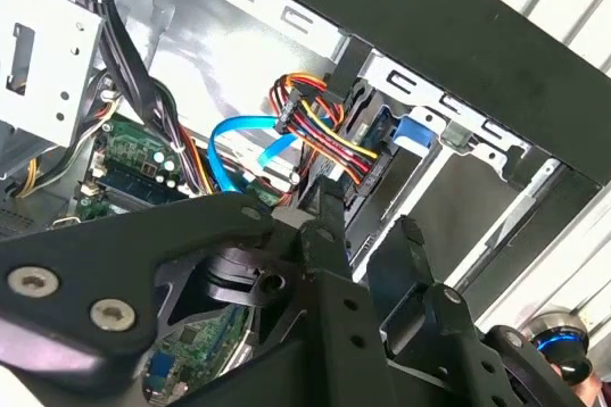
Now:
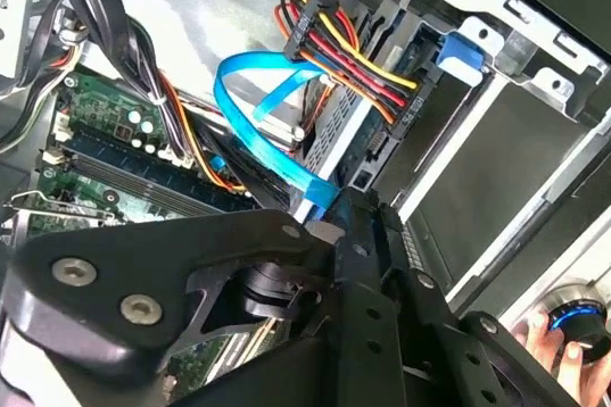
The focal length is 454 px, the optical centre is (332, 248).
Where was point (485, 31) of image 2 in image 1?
[430, 116]
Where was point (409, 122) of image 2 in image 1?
[371, 183]
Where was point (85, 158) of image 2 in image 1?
[117, 191]
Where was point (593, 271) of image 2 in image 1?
[574, 300]
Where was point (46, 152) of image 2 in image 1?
[83, 185]
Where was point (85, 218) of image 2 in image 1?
hidden
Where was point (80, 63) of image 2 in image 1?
[115, 112]
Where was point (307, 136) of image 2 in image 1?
[302, 181]
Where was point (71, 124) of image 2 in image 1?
[105, 161]
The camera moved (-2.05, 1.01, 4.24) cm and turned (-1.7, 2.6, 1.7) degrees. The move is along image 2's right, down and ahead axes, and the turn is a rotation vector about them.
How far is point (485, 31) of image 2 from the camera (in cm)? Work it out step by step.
In image 1: (430, 116)
Lens distortion: small
Corrected for the turn = (430, 116) rotated by (1.7, -2.6, -1.7) degrees = (405, 100)
Disparity in x = 405 - 485 = -80 px
Pixels from centre = 405 - 332 = 73 px
Depth = (focal length * move right - pixels from centre * move ahead) / disparity = (454 * (-2.05) - 73 * 4.24) / (-80) = (-930.7 - 309.52) / (-80) = -1240.22 / (-80) = 15.5 cm
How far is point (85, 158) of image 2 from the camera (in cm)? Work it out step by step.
In image 1: (117, 191)
Lens distortion: small
Corrected for the turn = (117, 191) rotated by (1.7, -2.6, -1.7) degrees = (88, 183)
Disparity in y = 183 - 158 = 25 px
Pixels from centre = 183 - 248 = -65 px
Depth = (focal length * move down - pixels from centre * move ahead) / disparity = (454 * 1.01 - (-65) * 4.24) / 25 = (458.54 - (-275.6)) / 25 = 734.14 / 25 = 29.4 cm
